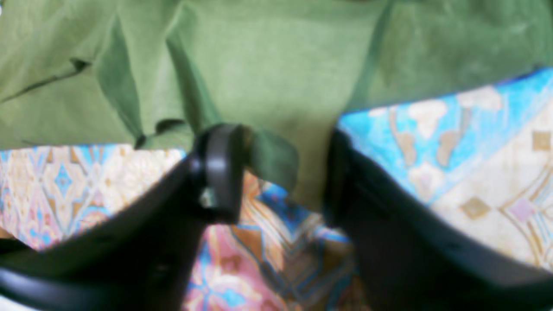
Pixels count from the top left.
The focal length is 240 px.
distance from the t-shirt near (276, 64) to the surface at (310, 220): 0.076 metres
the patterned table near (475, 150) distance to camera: 0.090 metres
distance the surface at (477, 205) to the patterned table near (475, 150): 0.021 metres
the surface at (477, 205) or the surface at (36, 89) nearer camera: the surface at (477, 205)
